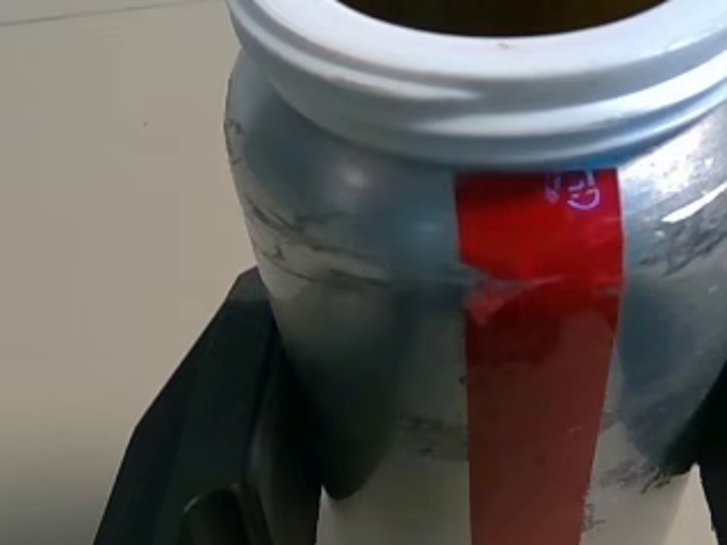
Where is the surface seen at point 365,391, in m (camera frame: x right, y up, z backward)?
(0.000, -0.011, -0.081)

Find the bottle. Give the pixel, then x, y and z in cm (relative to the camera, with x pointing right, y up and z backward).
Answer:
[509, 231], at (1.1, 0.3, -6.5)

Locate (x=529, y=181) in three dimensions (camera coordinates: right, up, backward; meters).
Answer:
(0.012, 0.007, -0.064)

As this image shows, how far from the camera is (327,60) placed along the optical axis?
0.06m

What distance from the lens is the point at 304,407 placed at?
3.78 inches

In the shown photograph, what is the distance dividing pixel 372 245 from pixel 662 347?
0.086 feet

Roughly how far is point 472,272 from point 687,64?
21mm

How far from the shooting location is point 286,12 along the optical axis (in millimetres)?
66

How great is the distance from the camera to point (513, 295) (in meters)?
0.07

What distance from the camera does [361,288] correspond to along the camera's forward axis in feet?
0.23

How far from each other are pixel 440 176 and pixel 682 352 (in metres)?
0.03

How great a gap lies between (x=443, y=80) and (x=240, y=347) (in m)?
0.04

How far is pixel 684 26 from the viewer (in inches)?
2.41

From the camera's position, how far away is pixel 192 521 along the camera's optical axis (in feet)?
0.25

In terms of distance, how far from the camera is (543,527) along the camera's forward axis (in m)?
0.09
